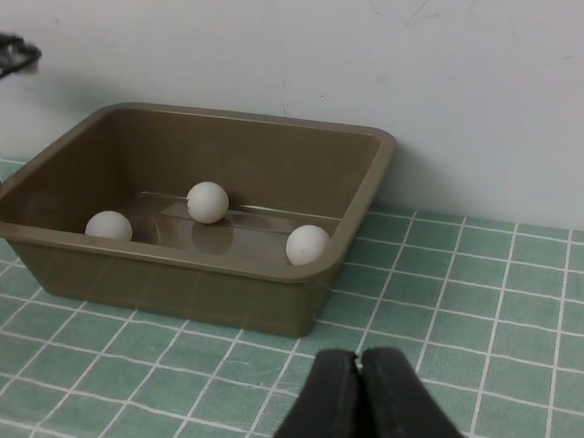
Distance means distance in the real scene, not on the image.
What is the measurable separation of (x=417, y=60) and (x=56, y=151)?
33.8cm

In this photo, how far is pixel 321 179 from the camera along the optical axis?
0.714 meters

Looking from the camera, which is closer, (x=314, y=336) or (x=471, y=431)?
(x=471, y=431)

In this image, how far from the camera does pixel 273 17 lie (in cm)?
67.8

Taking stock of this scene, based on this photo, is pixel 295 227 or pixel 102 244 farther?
pixel 295 227

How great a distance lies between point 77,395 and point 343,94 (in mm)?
349

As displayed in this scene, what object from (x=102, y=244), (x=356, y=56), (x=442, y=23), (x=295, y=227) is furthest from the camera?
(x=295, y=227)

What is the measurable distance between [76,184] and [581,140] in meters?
0.465

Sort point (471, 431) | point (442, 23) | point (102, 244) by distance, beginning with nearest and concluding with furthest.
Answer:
point (471, 431)
point (102, 244)
point (442, 23)

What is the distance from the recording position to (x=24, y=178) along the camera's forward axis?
0.660m

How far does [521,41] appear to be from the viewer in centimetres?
61.0

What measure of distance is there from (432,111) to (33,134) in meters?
0.463

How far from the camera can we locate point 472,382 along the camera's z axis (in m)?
0.540

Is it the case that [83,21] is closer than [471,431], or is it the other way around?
[471,431]

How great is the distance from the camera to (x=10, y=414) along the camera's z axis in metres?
0.554

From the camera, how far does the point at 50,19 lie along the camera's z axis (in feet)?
2.516

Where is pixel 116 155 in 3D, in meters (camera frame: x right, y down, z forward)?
(-0.178, -0.064, 0.770)

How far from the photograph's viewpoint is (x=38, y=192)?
0.672 metres

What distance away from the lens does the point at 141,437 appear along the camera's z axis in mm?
526

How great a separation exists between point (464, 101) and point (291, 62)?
166 mm

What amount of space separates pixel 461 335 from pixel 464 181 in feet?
0.589

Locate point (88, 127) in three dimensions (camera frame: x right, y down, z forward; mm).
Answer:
(-197, -89, 733)

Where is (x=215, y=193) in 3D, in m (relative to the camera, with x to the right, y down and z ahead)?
(-0.073, -0.025, 0.720)
